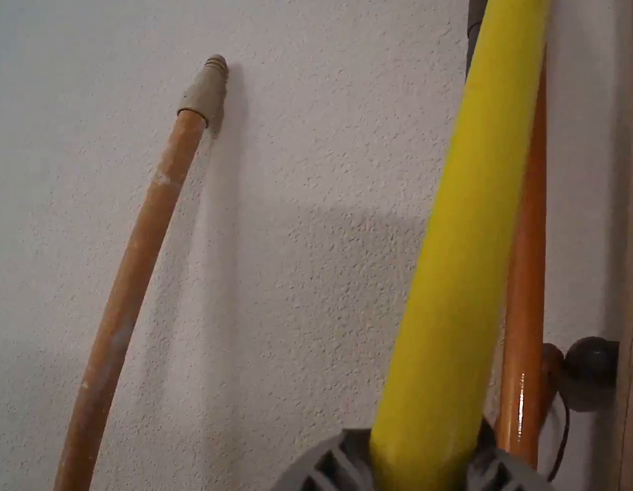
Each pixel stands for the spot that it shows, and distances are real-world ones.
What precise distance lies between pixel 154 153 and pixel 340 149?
0.590 feet

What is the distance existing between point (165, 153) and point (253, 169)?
0.073 metres

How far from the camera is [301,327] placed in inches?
15.24

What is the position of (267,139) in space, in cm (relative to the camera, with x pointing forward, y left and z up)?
(44.2, 4.5, 9.4)

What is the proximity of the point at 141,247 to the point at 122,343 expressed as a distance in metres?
0.074

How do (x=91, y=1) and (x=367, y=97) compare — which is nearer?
(x=367, y=97)

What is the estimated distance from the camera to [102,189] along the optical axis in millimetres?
482

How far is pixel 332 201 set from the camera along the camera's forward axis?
40.8 centimetres

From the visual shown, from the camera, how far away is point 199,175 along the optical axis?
453 millimetres

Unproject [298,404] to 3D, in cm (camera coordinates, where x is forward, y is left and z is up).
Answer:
(37.2, 1.7, -12.2)

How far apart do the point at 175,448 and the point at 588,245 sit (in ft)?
1.214

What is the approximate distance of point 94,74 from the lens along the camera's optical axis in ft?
1.730

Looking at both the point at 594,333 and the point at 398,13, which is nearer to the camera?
the point at 594,333

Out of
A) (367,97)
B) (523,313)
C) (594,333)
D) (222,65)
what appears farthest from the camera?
(222,65)

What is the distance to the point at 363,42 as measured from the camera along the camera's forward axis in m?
0.441

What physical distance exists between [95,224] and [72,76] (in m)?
0.181

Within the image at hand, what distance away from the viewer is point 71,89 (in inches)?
20.94

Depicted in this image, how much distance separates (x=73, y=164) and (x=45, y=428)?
25.3 cm

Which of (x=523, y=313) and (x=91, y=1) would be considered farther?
(x=91, y=1)

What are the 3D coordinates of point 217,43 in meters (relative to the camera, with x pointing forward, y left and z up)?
(0.488, 0.098, 0.197)

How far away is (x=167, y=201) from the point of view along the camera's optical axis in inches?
15.86

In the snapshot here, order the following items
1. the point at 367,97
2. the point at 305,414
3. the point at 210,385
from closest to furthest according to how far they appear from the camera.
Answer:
the point at 305,414, the point at 210,385, the point at 367,97

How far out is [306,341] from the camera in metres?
0.383
